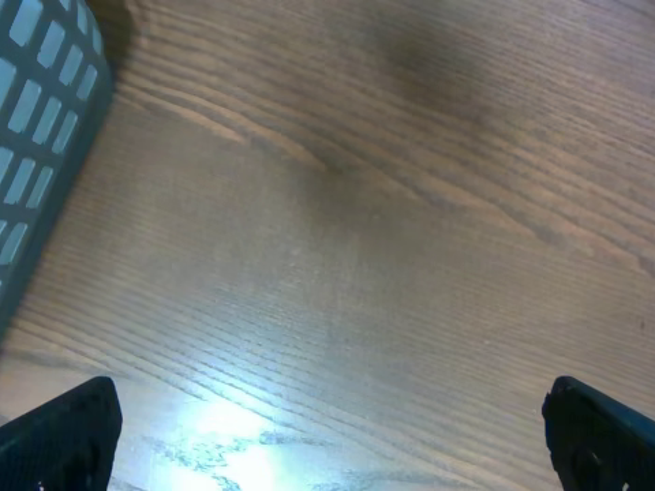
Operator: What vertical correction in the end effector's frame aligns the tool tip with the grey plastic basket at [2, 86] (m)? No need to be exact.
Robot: 0.05 m up
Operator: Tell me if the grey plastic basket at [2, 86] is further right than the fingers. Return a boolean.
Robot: false
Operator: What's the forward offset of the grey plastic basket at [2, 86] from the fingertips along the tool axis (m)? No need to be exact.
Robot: 0.14 m
